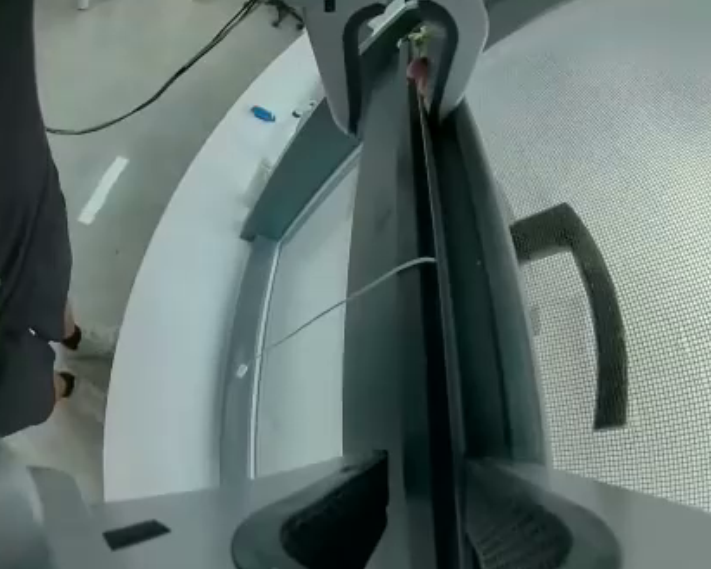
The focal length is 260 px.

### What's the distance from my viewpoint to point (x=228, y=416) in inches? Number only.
24.0

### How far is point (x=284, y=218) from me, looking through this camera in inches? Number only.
29.8

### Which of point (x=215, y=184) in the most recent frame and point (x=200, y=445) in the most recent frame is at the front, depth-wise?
point (x=200, y=445) in the most recent frame

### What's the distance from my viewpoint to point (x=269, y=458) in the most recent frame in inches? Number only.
21.0

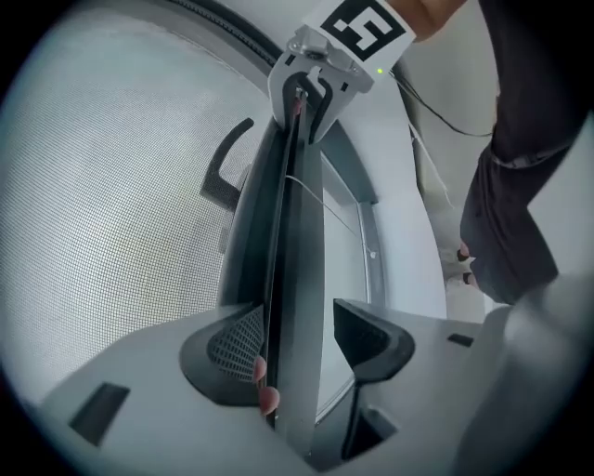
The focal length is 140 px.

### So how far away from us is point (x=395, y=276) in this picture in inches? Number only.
23.6

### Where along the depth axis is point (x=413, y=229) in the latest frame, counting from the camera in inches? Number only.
24.3

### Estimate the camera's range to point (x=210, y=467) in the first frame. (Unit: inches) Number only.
21.4

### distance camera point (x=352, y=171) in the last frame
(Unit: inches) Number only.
23.7

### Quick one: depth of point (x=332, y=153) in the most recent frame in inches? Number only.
20.7

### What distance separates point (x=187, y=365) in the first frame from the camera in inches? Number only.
25.2

